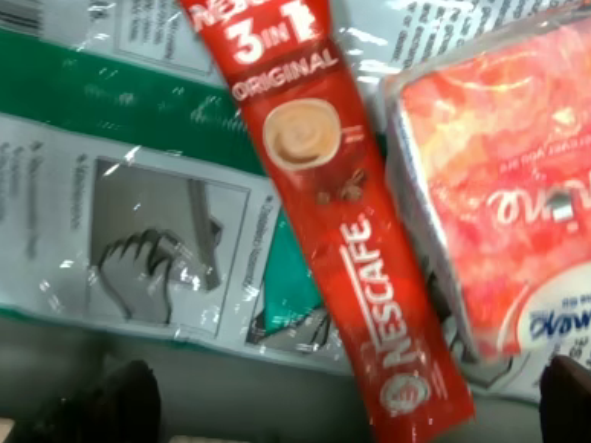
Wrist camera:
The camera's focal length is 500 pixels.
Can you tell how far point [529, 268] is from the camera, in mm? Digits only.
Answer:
106
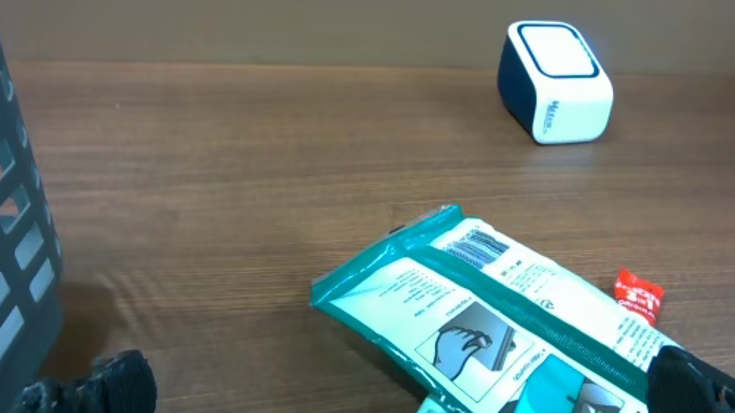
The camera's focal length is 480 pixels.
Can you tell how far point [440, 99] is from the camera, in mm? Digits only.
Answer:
546
